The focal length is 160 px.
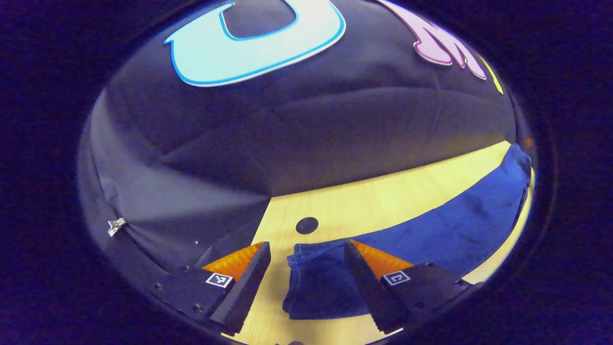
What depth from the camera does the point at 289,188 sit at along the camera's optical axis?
15.77 inches

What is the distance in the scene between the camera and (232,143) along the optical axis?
0.875 ft

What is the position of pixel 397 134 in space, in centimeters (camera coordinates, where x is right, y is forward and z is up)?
(17.6, 25.1, 8.8)

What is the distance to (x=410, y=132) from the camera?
0.795ft

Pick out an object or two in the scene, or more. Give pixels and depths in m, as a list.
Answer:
- desk [344,206]: 0.369 m
- cuffs [316,283]: 0.222 m

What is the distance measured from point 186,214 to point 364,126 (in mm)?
523

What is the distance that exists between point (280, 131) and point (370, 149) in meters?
0.181

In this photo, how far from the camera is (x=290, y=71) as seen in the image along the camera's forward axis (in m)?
0.165

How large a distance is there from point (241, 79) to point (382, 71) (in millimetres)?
208

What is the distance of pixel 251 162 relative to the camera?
0.314 m

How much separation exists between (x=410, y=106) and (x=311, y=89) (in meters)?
0.175

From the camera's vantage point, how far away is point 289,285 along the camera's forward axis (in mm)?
237

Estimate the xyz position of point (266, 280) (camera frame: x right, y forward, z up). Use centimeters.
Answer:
(-9.0, 25.8, -26.9)

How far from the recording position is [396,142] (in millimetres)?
268

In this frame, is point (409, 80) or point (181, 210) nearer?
point (409, 80)

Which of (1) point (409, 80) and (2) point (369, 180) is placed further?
(2) point (369, 180)

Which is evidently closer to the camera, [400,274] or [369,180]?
[400,274]

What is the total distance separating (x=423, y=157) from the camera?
30.5cm
